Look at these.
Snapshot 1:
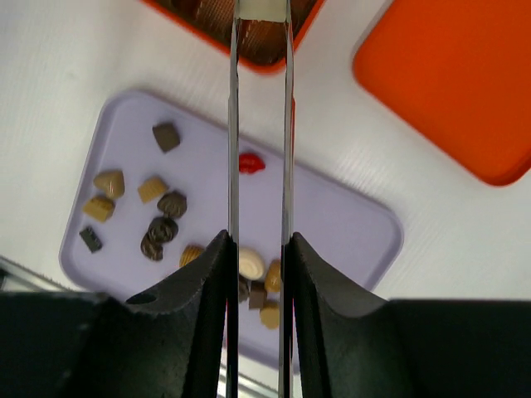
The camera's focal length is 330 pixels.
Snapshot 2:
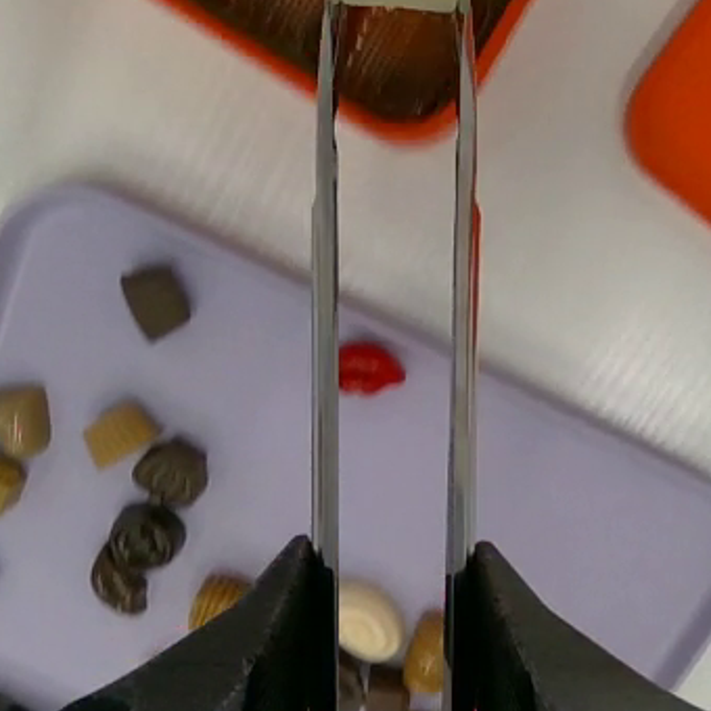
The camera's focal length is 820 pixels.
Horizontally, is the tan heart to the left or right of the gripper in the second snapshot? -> Left.
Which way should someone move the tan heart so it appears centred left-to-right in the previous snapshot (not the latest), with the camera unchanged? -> Right.
